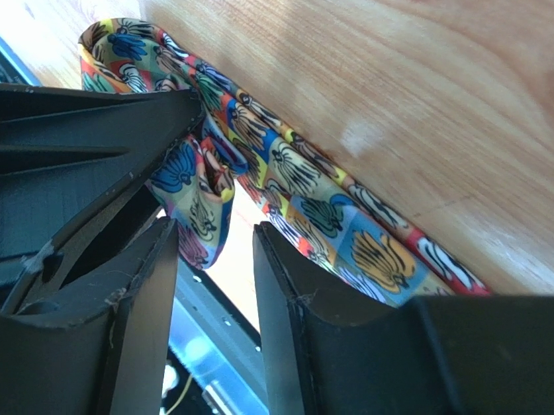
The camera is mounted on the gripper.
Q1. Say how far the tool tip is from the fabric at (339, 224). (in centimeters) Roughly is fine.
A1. Roughly 4 centimetres.

